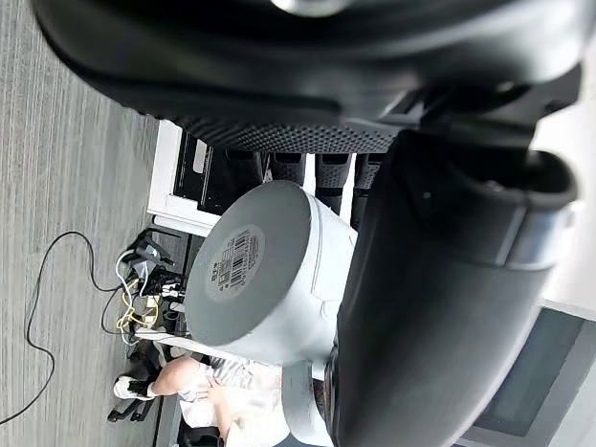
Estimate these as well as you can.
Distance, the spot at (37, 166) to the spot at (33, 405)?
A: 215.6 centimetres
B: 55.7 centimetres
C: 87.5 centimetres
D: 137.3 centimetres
C
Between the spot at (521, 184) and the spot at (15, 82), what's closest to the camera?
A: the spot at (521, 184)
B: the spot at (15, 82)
A
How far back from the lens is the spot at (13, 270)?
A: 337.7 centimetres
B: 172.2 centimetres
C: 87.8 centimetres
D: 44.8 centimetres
C
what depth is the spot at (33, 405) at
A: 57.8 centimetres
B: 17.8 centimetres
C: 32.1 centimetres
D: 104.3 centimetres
D
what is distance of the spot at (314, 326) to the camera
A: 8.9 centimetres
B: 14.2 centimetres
A
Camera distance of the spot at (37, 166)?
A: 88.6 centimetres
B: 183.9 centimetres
A
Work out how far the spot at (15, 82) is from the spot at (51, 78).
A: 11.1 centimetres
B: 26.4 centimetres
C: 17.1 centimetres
A
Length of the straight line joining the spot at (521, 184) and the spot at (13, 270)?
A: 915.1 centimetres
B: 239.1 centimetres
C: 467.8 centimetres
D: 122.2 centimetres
D
